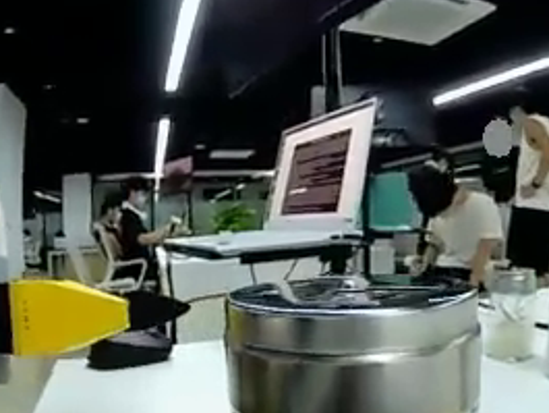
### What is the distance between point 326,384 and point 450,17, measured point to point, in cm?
348.4 cm.

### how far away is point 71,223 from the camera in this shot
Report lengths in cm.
484.0 cm.

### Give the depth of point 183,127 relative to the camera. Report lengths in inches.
201.7 in.

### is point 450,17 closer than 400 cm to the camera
Yep.

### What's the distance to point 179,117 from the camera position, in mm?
5121 mm.

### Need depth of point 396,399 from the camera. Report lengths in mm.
67 mm.

